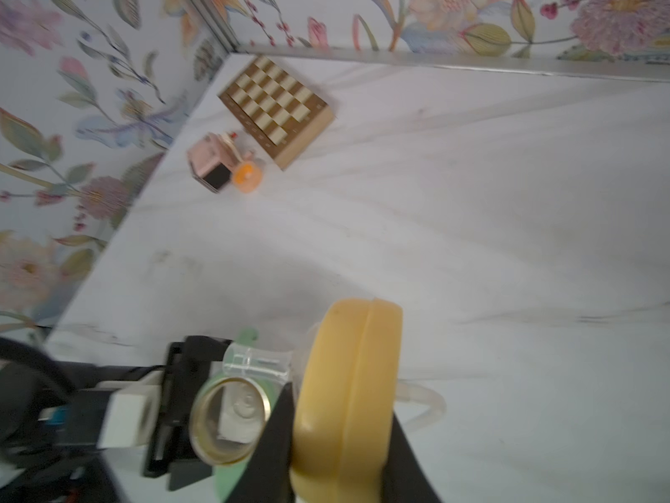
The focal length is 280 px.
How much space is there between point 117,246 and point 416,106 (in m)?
0.60

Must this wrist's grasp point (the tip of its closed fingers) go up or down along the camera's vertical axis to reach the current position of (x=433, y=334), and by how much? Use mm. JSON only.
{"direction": "down", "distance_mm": 35}

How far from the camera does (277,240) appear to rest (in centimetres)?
41.9

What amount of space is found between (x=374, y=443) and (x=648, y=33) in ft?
1.66

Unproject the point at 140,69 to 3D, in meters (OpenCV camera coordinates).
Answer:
(-0.409, -0.356, 0.572)

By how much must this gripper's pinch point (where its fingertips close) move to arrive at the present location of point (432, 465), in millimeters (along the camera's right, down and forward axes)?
(93, 140, 177)

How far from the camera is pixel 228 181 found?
1.615ft

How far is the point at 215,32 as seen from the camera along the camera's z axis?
2.100ft

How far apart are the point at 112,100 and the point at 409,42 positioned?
1.917 feet

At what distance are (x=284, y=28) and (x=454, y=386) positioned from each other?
25.18 inches

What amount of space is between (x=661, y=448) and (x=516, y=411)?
0.311 ft

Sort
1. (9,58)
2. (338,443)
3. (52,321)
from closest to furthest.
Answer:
(338,443), (9,58), (52,321)

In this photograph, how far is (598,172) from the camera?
29.8cm

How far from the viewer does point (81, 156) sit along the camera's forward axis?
549 millimetres

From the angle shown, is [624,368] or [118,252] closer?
[624,368]

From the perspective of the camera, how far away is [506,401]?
26.8 cm

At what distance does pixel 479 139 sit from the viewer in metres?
0.36

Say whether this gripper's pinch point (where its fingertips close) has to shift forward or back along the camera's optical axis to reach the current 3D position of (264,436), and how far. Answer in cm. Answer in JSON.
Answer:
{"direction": "back", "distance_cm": 2.5}

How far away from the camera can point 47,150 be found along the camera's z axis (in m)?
0.51

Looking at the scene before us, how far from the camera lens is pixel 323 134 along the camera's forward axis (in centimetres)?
45.3

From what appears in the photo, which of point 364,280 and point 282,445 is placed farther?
point 364,280

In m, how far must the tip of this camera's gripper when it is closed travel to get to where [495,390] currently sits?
0.25

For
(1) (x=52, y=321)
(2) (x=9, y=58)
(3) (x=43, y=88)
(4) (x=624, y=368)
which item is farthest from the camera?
(1) (x=52, y=321)

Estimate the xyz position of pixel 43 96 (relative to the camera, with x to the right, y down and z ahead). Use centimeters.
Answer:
(-51.3, -25.4, 47.6)

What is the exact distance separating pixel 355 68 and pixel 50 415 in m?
0.54

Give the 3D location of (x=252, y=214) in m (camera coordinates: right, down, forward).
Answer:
(-0.134, -0.057, 0.453)

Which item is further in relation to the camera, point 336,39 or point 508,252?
point 336,39
